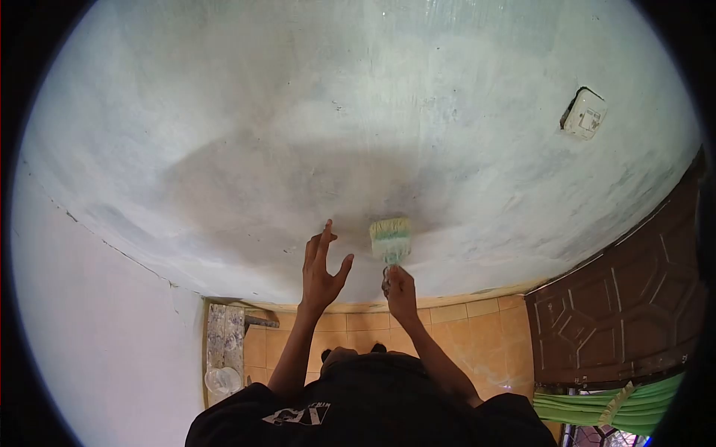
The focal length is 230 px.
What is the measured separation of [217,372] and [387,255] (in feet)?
3.77

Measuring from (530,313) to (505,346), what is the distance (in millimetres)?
349

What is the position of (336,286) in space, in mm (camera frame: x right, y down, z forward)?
(-50, 102, 422)

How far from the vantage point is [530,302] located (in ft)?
4.69

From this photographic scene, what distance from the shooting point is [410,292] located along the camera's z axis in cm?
44.2

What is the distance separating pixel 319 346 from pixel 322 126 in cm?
150.2

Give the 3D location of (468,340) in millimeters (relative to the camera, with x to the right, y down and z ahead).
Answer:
(771, 799, 1421)

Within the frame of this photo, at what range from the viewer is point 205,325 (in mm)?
1109

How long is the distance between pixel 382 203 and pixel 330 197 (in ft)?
0.29

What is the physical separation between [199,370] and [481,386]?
1864 mm

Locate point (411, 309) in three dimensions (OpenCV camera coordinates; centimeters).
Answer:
(9.5, 15.3, 43.2)

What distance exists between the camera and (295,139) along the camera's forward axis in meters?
0.25

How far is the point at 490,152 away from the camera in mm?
274

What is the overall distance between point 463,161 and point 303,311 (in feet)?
1.24

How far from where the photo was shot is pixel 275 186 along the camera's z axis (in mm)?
330

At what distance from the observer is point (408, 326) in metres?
0.42

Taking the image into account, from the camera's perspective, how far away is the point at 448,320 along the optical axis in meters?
1.49

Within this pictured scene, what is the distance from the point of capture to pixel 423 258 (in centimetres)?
62.4
